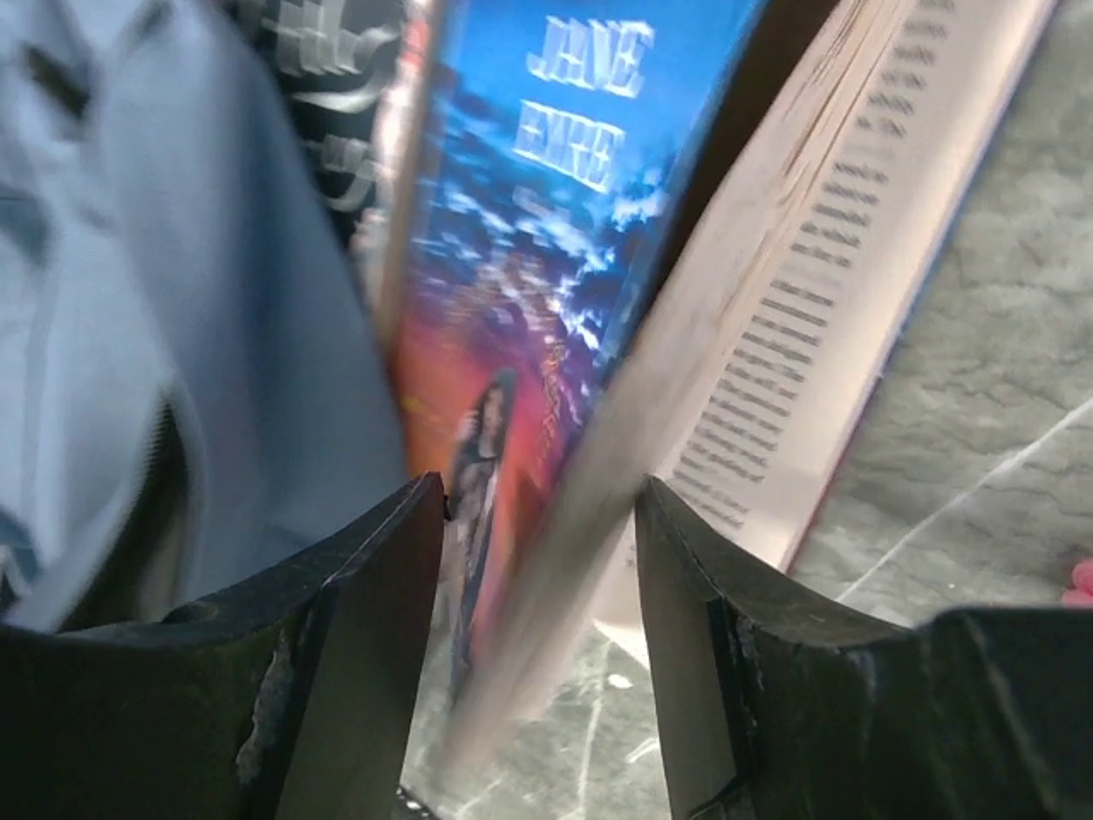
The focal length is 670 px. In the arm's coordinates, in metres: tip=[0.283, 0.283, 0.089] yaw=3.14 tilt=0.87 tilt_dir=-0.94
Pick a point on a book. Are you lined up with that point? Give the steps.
Book: at (757, 462)
Spot straight below the gripper: (677, 427)
Offset right in the image ≈ 0.024 m
Offset up in the image ≈ -0.007 m
Image right, in the arm's axes = (cos(yaw), sin(yaw)) = (cos(3.14), sin(3.14)) = (-1.000, 0.002)
Image up, in the arm's axes = (-sin(yaw), cos(yaw)) = (-0.002, -1.000)
Move = offset right × image right + offset up × image up = 0.024 × (-1.000, 0.002) + (-0.007) × (-0.002, -1.000) = (-0.024, 0.007) m
Target = tip + move = (0.283, 0.283) + (-0.024, 0.007) = (0.259, 0.290) m
Length of the move = √((-0.024)² + 0.007²) = 0.025 m
Lined up (within 0.02 m)? 0.025 ≥ 0.02, so no
